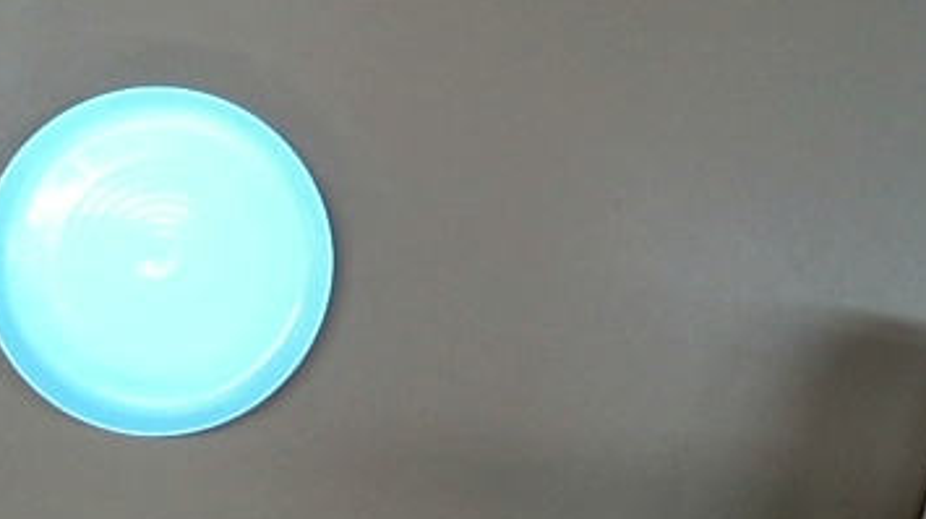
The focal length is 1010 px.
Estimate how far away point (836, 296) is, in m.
0.589
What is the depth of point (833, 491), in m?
0.585
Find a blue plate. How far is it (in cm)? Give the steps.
Position in the image: (155, 249)
Edge pixels: (156, 87), (156, 434)
Apparent size = 434 − 87 = 347 px
True size ≈ 18.7 cm
Distance from the camera = focal length × true size / apparent size = 1010 × 18.7 / 347 = 54.4 cm
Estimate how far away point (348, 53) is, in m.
0.569
